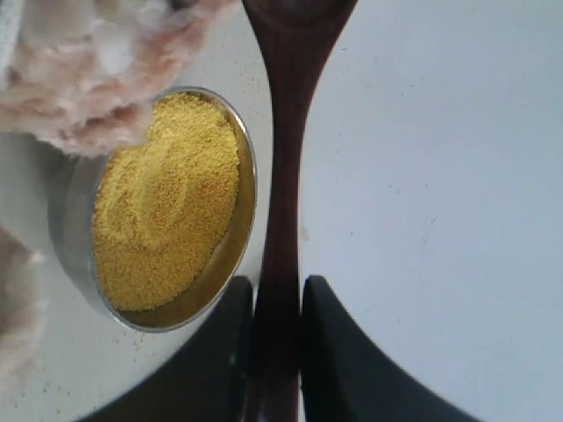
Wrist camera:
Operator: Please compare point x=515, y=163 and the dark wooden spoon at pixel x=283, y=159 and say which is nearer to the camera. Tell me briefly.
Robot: That's the dark wooden spoon at pixel x=283, y=159.
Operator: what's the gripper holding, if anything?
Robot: it's holding a dark reddish-brown spoon by the handle.
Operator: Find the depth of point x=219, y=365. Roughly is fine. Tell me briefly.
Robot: I'd estimate 0.07 m.
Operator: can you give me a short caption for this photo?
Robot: a gripper holds a dark spoon over a pale surface, next to a metal bowl of grain and some fluffy objects.
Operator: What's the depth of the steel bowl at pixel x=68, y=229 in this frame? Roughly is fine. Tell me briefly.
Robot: 0.20 m, roughly.
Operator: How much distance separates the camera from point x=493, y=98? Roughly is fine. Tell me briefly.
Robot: 0.40 m or so.
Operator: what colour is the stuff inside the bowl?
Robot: the stuff in the bowl is yellow.
